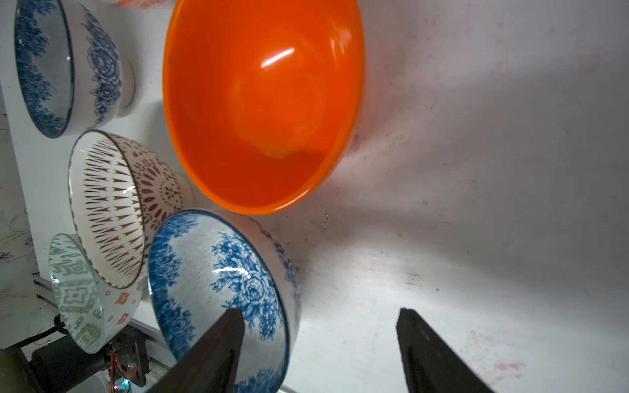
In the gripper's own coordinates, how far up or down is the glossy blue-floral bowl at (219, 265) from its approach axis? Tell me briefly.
It's 0.040 m down in the gripper's frame.
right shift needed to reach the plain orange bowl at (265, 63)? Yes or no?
No
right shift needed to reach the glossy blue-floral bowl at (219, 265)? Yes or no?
No
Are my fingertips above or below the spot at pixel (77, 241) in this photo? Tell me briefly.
The fingertips appear below the spot at pixel (77, 241) in the photo.
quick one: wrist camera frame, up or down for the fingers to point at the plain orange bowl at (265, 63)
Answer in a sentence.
Pointing the TCP at the plain orange bowl at (265, 63) means moving it in the image up.
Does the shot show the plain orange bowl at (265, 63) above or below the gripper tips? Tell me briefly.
In the shot, the plain orange bowl at (265, 63) is above the gripper tips.
